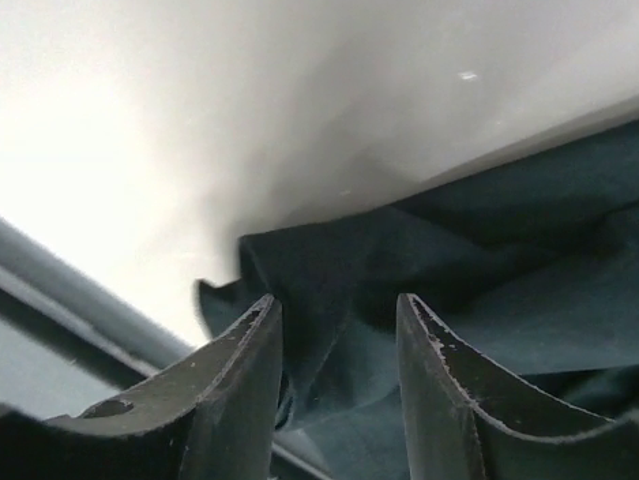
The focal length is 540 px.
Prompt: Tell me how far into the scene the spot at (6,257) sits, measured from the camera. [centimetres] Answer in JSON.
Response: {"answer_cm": 19.7}

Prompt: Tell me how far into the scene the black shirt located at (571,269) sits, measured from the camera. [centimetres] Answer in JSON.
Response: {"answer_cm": 16.1}

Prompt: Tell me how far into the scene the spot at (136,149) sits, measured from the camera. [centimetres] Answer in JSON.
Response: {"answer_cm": 16.6}

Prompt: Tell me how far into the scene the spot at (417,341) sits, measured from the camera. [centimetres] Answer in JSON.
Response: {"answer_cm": 10.7}

